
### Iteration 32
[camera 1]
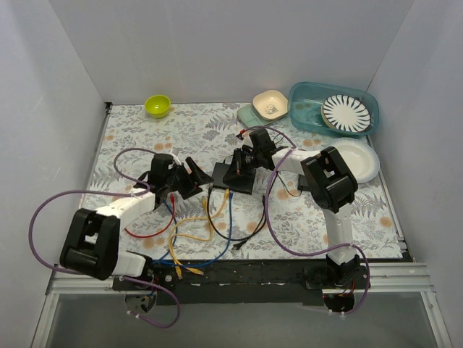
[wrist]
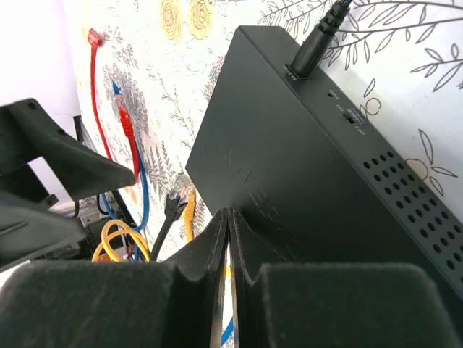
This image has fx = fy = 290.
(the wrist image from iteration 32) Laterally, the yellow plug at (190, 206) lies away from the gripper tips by 3.5 cm to the left.

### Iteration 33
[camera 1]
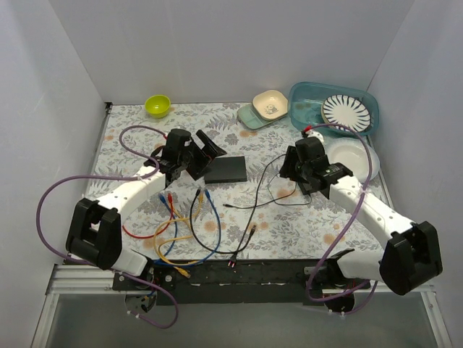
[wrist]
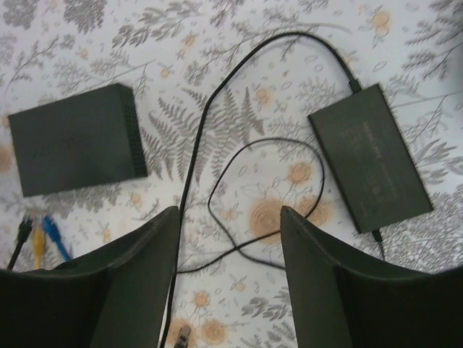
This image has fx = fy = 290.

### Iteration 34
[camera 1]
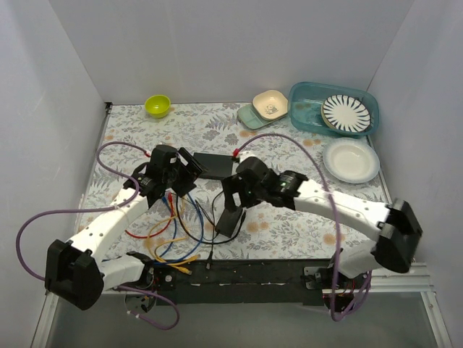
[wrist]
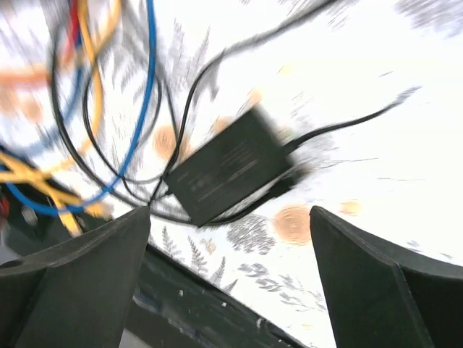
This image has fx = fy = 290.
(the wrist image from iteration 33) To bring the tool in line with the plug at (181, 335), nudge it left.
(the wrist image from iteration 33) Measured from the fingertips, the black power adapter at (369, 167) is 13.1 cm away.
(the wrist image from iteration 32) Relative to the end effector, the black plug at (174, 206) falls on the left.
